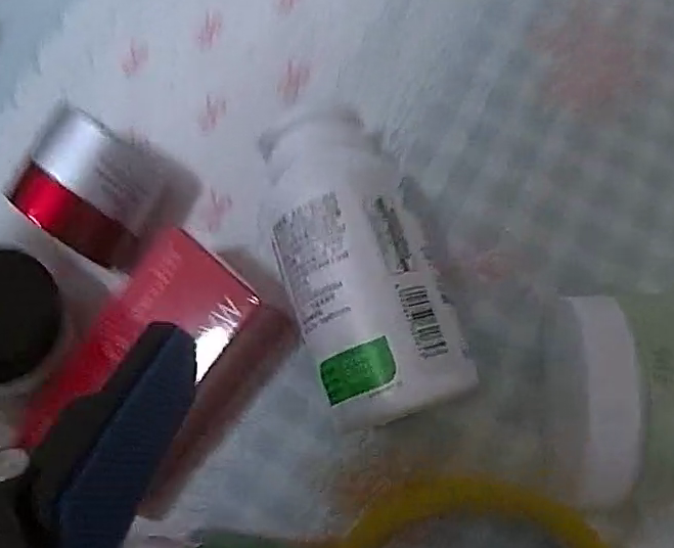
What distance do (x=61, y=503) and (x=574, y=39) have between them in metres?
0.271

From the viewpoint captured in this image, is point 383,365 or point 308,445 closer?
point 383,365

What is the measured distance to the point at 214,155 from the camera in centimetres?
26.4

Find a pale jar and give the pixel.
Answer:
(615,397)

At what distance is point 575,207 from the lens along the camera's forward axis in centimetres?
24.3

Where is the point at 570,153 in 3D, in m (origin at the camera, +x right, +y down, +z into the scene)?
(0.098, -0.049, 0.248)

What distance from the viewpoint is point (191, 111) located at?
26.9cm

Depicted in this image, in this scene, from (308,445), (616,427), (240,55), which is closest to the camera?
(616,427)

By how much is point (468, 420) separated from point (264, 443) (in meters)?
0.078

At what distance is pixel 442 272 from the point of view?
24.4 cm

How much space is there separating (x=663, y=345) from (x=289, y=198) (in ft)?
0.516

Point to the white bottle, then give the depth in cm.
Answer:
(362, 279), 21.1 cm

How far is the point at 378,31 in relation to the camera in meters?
0.268

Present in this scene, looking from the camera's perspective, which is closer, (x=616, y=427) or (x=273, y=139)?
(x=616, y=427)

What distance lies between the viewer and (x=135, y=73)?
27.7 cm

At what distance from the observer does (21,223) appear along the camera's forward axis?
0.879ft

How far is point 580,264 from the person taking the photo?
23.8 centimetres

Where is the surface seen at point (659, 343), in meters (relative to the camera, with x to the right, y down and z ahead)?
(0.126, 0.032, 0.227)

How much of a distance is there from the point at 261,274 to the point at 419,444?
0.090 meters
